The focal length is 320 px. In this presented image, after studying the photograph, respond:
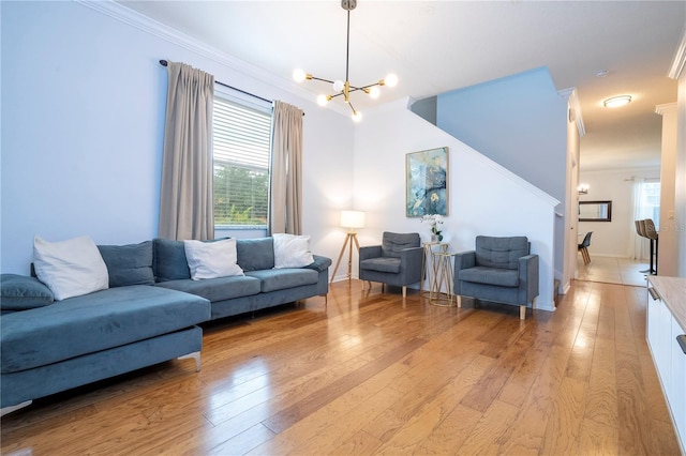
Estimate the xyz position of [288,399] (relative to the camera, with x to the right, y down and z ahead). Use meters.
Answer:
(-0.32, 1.00, 1.84)

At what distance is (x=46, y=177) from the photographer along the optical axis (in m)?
2.65

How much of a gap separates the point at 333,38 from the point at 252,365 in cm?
334

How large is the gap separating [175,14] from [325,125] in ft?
8.34

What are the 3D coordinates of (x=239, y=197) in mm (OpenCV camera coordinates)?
(-1342, -396, 4102)

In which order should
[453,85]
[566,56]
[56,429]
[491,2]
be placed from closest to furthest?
[56,429] → [491,2] → [566,56] → [453,85]

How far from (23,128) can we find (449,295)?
477 cm

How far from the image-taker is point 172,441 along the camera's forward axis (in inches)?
58.2

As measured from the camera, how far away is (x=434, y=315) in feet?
11.6

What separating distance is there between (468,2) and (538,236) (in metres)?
2.68

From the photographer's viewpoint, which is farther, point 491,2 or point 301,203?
point 301,203

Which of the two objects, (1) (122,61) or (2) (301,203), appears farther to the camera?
(2) (301,203)

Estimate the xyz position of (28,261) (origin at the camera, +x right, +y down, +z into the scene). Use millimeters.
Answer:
(-2576, 276, 2588)

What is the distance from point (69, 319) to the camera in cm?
175

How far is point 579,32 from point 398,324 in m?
3.56

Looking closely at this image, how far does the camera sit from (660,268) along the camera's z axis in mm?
5188

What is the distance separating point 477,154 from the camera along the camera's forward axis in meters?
4.34

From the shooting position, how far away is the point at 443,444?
1.48 m

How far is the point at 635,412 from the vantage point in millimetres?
1725

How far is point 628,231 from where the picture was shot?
9555 mm

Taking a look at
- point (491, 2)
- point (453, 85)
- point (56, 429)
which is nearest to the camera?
point (56, 429)

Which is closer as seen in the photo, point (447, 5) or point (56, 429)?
point (56, 429)

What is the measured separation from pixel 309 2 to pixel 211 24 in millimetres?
1093
